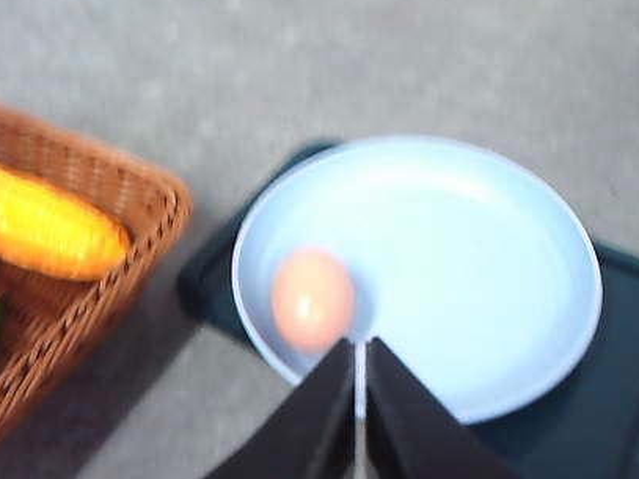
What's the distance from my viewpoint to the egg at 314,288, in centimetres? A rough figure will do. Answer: 36 centimetres, roughly.
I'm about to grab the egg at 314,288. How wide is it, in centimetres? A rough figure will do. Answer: I'd say 4 centimetres.
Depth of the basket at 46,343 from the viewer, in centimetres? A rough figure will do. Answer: That's 32 centimetres.
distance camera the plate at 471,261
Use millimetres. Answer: About 417 millimetres from the camera.
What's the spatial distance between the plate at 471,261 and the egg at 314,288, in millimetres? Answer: Roughly 107 millimetres in a straight line.
